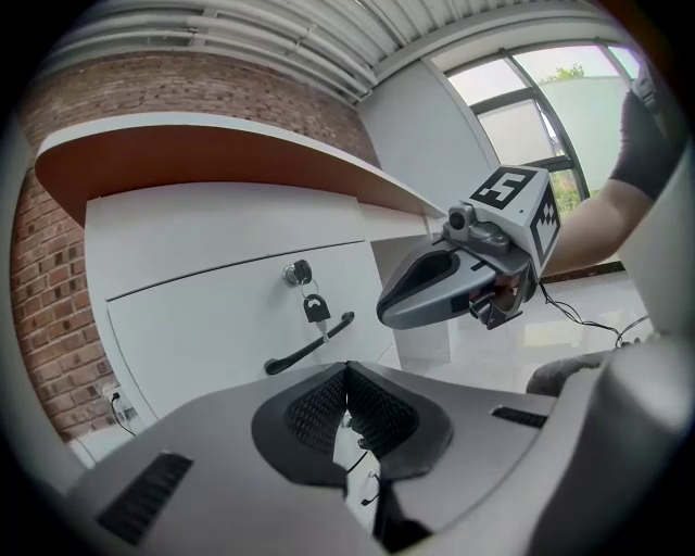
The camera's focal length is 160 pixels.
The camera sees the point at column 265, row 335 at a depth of 13.7 centimeters.
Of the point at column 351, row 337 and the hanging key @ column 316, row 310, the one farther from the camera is the point at column 351, row 337.
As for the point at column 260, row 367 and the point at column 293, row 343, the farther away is the point at column 293, row 343.
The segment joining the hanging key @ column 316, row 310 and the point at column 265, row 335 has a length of 5.3 centimeters.
